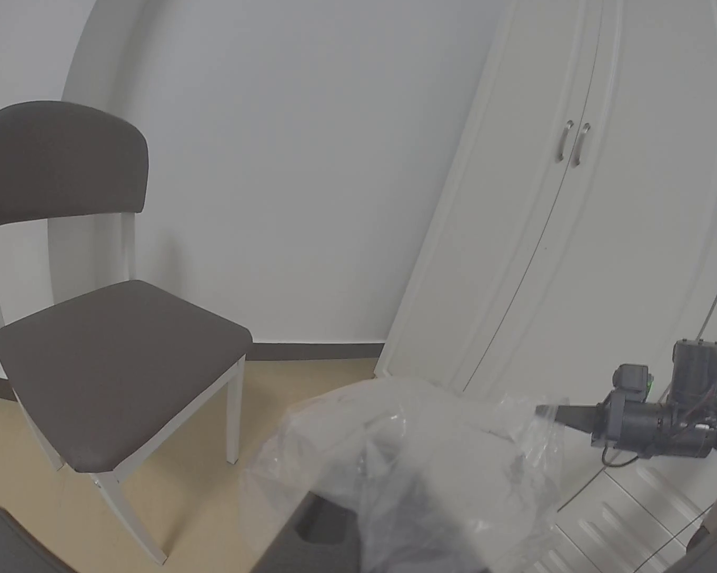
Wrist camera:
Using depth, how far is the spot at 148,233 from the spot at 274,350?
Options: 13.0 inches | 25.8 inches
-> 25.8 inches
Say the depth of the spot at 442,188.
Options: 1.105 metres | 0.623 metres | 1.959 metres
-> 1.105 metres
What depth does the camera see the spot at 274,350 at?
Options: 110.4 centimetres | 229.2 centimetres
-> 110.4 centimetres
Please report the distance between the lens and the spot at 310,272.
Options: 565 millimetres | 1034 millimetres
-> 1034 millimetres
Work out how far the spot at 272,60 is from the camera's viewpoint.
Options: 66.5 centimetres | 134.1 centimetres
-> 66.5 centimetres
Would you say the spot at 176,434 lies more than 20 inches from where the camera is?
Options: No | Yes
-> Yes
